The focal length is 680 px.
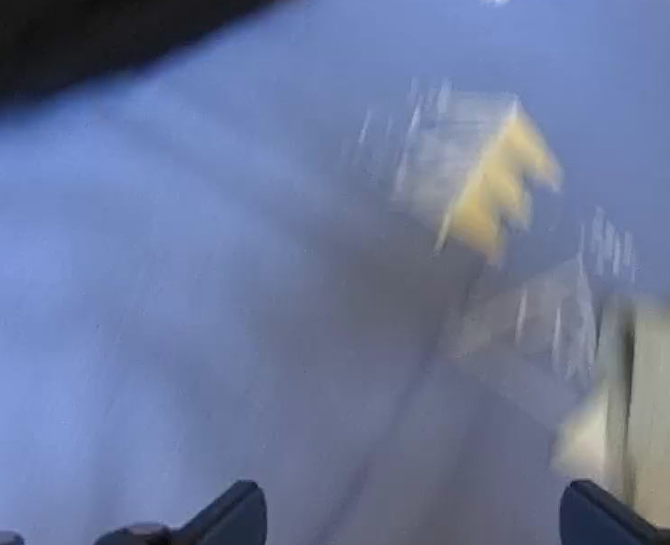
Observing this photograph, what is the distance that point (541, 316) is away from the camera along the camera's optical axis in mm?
314

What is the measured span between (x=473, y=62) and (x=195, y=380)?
11.75 inches

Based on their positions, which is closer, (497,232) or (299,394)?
(299,394)

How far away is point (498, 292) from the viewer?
31.5 centimetres

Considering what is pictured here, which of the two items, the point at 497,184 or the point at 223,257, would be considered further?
the point at 497,184

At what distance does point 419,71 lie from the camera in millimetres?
409

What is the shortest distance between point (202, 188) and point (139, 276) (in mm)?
57

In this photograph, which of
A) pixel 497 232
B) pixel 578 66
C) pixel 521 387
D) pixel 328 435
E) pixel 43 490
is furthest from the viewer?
pixel 578 66

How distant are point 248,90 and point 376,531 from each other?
0.23m

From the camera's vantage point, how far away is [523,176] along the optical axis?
376 millimetres

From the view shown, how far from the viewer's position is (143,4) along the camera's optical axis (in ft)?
1.10

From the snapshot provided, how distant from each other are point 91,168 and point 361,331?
141 millimetres

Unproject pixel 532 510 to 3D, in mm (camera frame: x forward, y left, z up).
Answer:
(249, -77, -93)

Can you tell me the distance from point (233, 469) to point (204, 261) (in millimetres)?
90

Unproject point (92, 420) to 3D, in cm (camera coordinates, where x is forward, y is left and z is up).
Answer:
(22.3, 8.5, -4.9)

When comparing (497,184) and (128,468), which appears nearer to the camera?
(128,468)

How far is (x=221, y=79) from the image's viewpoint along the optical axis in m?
0.35

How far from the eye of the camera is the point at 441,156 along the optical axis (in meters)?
0.36

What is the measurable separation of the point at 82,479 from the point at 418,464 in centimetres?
12.4

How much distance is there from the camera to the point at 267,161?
1.062 ft

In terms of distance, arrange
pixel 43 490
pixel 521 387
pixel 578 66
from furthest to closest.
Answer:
1. pixel 578 66
2. pixel 521 387
3. pixel 43 490

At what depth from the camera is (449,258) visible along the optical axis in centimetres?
31.9

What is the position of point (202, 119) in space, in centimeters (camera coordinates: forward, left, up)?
(33.0, 6.6, 7.6)
